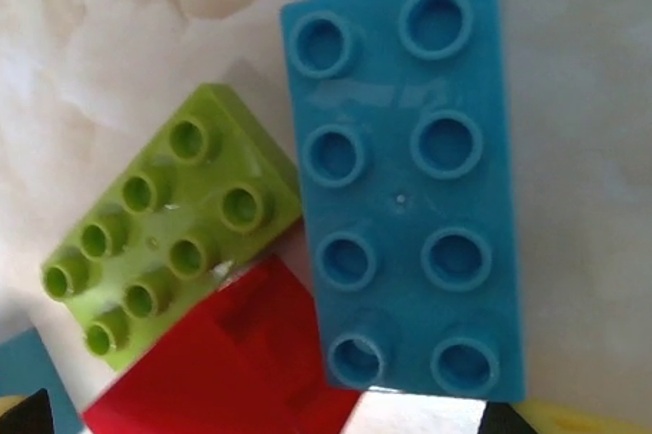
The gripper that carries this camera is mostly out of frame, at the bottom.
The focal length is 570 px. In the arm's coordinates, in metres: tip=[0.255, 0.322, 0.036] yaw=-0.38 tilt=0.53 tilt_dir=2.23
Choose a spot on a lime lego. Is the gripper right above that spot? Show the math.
Lime lego: at (174, 235)
Going straight down, the gripper lands at: (263, 425)
Error right in the picture ≈ -0.028 m
Error up in the picture ≈ 0.025 m
Picture right, in the arm's axes = (cos(yaw), sin(yaw)) = (cos(-0.38), sin(-0.38)) = (0.929, -0.371)
Picture up, in the arm's axes = (-sin(yaw), cos(yaw)) = (0.371, 0.929)
Move = error right * picture right + error up * picture up = -0.028 * (0.929, -0.371) + 0.025 * (0.371, 0.929) = (-0.017, 0.034) m
Goal = tip + move = (0.255, 0.322) + (-0.017, 0.034) = (0.238, 0.356) m
Distance to move = sqrt((-0.017)^2 + 0.034^2) = 0.038 m
Lined up (within 0.02 m)? 0.038 >= 0.02, so no
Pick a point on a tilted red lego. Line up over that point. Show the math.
Tilted red lego: at (224, 420)
Going straight down, the gripper lands at: (263, 425)
Error right in the picture ≈ -0.006 m
Error up in the picture ≈ 0.000 m
Picture right, in the arm's axes = (cos(yaw), sin(yaw)) = (cos(-0.38), sin(-0.38)) = (0.929, -0.371)
Picture up, in the arm's axes = (-sin(yaw), cos(yaw)) = (0.371, 0.929)
Move = error right * picture right + error up * picture up = -0.006 * (0.929, -0.371) + 0.000 * (0.371, 0.929) = (-0.006, 0.002) m
Goal = tip + move = (0.255, 0.322) + (-0.006, 0.002) = (0.249, 0.324) m
Distance to move = sqrt((-0.006)^2 + 0.002^2) = 0.006 m
Lined up before the move (within 0.02 m)? 0.006 < 0.02, so yes
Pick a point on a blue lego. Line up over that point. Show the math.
Blue lego: at (403, 184)
Going straight down, the gripper lands at: (263, 425)
Error right in the picture ≈ 0.020 m
Error up in the picture ≈ 0.040 m
Picture right, in the arm's axes = (cos(yaw), sin(yaw)) = (cos(-0.38), sin(-0.38)) = (0.929, -0.371)
Picture up, in the arm's axes = (-sin(yaw), cos(yaw)) = (0.371, 0.929)
Move = error right * picture right + error up * picture up = 0.020 * (0.929, -0.371) + 0.040 * (0.371, 0.929) = (0.033, 0.030) m
Goal = tip + move = (0.255, 0.322) + (0.033, 0.030) = (0.288, 0.352) m
Distance to move = sqrt(0.033^2 + 0.030^2) = 0.045 m
Lined up before the move (within 0.02 m)? 0.045 >= 0.02, so no
